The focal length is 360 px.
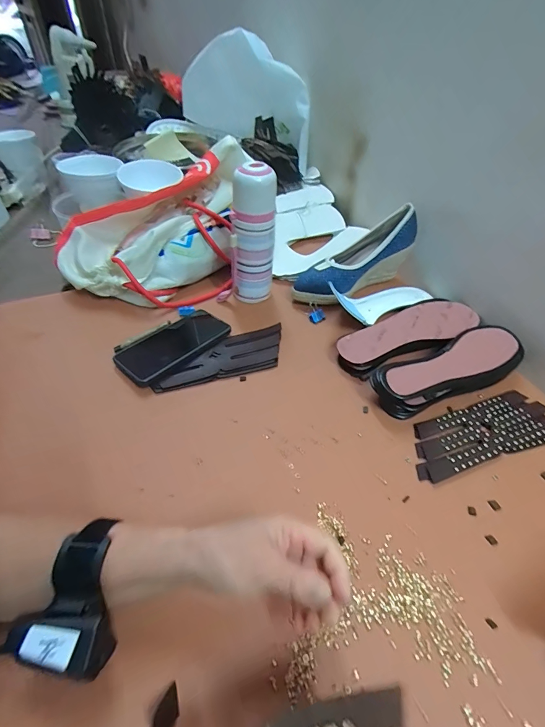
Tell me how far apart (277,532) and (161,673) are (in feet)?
0.50

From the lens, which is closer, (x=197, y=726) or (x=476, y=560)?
(x=197, y=726)

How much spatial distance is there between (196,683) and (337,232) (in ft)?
2.37

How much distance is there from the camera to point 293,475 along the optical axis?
1.328ft

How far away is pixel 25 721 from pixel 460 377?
52.5 centimetres

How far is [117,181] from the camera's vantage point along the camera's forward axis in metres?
0.70

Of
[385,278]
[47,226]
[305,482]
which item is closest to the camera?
[305,482]

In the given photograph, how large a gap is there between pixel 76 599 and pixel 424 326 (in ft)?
1.73

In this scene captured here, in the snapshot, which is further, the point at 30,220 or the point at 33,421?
the point at 30,220

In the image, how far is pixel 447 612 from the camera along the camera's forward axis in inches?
12.74

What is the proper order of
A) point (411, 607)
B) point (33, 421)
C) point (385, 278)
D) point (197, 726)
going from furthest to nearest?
point (385, 278) → point (33, 421) → point (411, 607) → point (197, 726)

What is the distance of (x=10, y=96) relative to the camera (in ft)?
5.20

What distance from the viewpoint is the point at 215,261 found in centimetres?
61.3

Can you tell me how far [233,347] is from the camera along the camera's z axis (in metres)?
0.53

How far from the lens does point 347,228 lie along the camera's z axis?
0.75m

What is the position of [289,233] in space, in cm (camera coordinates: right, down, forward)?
(3.4, -26.3, 71.6)

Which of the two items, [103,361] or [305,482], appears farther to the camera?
[103,361]

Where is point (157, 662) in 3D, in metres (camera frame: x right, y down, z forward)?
(-0.093, 0.242, 0.287)

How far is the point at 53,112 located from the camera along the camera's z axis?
3.715 ft

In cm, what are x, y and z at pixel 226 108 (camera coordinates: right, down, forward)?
(-11.4, -64.0, 89.0)

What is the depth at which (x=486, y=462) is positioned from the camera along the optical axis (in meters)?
0.42

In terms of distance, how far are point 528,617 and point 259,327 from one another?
451mm

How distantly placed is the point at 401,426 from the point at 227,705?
325 millimetres
